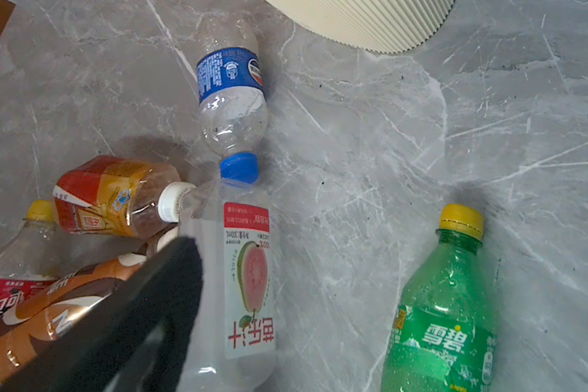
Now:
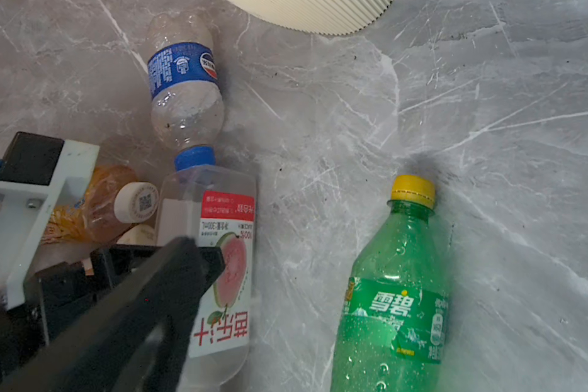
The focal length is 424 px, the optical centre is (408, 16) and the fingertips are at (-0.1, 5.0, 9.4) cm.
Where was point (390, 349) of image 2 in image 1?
[443, 385]
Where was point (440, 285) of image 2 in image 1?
[490, 322]
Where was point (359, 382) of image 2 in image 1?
out of view
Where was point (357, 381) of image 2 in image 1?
out of view
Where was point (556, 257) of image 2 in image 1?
out of view
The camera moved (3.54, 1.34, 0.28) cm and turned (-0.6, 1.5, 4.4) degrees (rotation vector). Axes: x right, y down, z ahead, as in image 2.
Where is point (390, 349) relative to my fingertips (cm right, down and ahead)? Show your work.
Same point in image 1: (443, 385)
Lens distortion: small
Corrected for the turn = (443, 385) rotated by (0.6, -1.5, -4.4) degrees = (459, 373)
Disparity in x = 459 - 390 = 69 px
Pixels from centre = 459 - 408 = 51 px
Depth = (focal length · move right - pixels from centre · move ahead) / disparity = (424 · 3.54 - 51 · 0.28) / 69 = (1500.96 - 14.28) / 69 = 1486.68 / 69 = 21.5 cm
Right of the camera ≈ -0.9 cm
Down from the camera ≈ 15.8 cm
From the fingertips = (right, down, depth) - fingertips = (-0.9, 15.8, 21.5) - (-0.1, 5.0, 9.4) = (-0.8, 10.8, 12.1) cm
Between the fingers? no
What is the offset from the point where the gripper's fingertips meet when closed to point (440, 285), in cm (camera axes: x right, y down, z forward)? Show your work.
Same point in image 1: (490, 322)
Lens distortion: small
Corrected for the turn = (490, 322) rotated by (0.6, -1.5, -4.4) degrees = (501, 307)
Disparity in x = 501 - 440 = 61 px
Pixels from centre = 501 - 408 = 93 px
Depth = (focal length · move right - pixels from centre · move ahead) / disparity = (424 · 3.54 - 93 · 0.28) / 61 = (1500.96 - 26.04) / 61 = 1474.92 / 61 = 24.2 cm
Right of the camera ≈ 1.8 cm
Down from the camera ≈ 14.5 cm
From the fingertips = (right, down, depth) - fingertips = (1.8, 14.5, 24.2) - (-0.1, 5.0, 9.4) = (1.9, 9.5, 14.8) cm
Between the fingers? no
